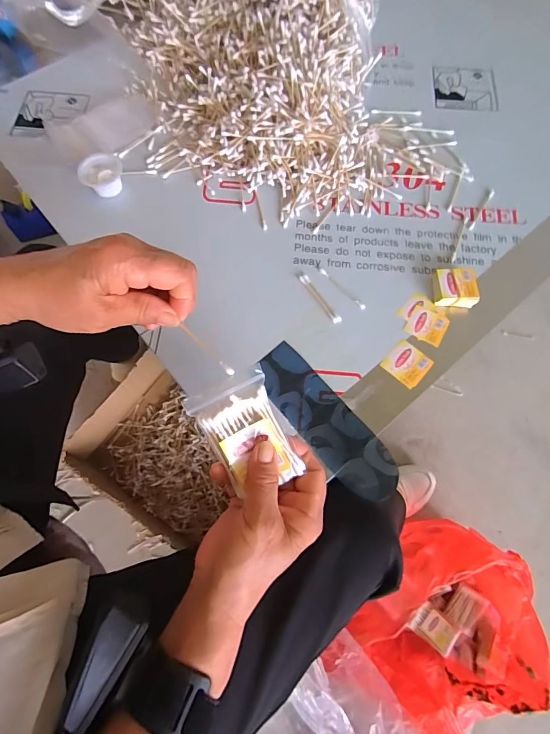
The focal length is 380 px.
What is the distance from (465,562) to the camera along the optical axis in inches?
23.89

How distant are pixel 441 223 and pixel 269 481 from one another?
416mm

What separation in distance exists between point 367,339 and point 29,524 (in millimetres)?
383

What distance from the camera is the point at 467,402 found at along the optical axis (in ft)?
2.94

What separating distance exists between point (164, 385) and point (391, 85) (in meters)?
0.70

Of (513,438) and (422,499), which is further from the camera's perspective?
(513,438)

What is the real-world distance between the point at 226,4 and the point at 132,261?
518 millimetres

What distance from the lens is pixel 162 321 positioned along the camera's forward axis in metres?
0.28

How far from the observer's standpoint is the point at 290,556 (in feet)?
0.84

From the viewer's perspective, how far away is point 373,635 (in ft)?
2.04

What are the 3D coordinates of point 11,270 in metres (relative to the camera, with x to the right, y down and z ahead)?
(-0.167, -0.061, 0.238)

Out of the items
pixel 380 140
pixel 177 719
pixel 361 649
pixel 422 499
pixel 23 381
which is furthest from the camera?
pixel 422 499

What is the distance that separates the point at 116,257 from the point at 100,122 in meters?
0.43

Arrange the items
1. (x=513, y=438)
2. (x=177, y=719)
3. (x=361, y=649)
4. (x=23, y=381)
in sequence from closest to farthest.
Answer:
(x=177, y=719) < (x=23, y=381) < (x=361, y=649) < (x=513, y=438)

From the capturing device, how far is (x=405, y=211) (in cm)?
49.9

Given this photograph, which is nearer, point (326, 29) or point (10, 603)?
point (10, 603)

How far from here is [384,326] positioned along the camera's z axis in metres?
0.45

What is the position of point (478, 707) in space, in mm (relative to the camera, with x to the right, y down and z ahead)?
(331, 552, 610)

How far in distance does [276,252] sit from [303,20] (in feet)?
1.01

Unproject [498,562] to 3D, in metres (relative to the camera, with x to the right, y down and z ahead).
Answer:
(0.359, 0.313, 0.604)

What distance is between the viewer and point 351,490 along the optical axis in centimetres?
38.0

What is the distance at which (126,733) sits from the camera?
0.22 meters
